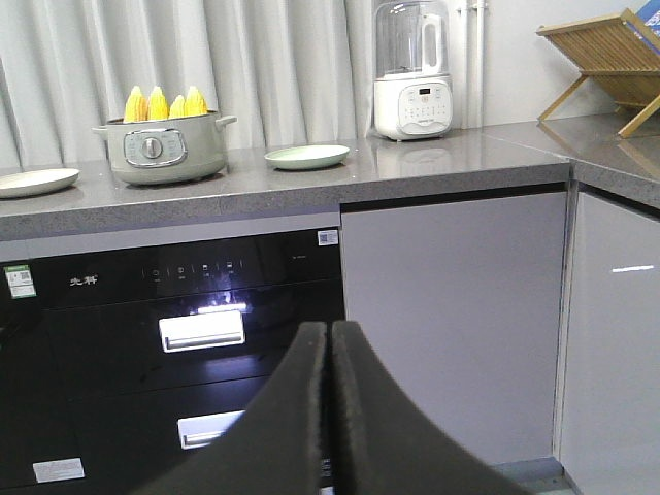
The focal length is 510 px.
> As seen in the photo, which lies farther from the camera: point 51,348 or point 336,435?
Point 51,348.
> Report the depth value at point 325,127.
Roughly 1.597 m.
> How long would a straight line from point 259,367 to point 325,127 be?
Roughly 0.804 m.
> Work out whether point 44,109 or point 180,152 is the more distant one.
Point 44,109.
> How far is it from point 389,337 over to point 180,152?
Roughly 0.585 m.
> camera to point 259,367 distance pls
Roughly 1.105 m.
